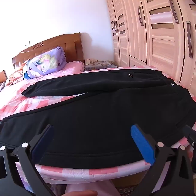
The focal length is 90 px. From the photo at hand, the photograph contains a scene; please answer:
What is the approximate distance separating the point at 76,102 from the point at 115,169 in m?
0.245

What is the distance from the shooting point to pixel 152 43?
53.9 cm

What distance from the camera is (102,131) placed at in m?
0.218

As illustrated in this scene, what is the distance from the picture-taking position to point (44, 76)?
1.104 metres

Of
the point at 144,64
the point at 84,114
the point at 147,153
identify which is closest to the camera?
the point at 147,153

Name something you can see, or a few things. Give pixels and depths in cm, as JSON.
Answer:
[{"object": "pink checked bed sheet", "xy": [22, 105], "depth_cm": 36.3}, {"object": "wooden headboard", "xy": [57, 43], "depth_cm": 144.0}, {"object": "small bedside table", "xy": [100, 64], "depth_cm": 155.2}, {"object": "folded purple quilt", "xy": [45, 63], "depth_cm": 108.6}]

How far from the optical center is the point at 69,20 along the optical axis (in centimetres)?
129.7

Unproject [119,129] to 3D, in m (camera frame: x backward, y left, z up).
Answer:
(-0.217, -0.054, -0.077)

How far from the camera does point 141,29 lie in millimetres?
603

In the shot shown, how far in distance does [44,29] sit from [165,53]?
210.4 cm

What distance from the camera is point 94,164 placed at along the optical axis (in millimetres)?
153

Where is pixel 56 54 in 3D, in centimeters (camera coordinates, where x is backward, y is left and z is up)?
(-114.2, 58.5, 63.5)

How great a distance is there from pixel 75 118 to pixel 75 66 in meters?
1.185

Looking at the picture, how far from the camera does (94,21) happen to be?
1.360m

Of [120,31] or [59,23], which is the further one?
[59,23]

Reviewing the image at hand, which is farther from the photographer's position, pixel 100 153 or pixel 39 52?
pixel 39 52

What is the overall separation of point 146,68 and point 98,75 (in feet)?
1.174

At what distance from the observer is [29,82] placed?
1.020 m
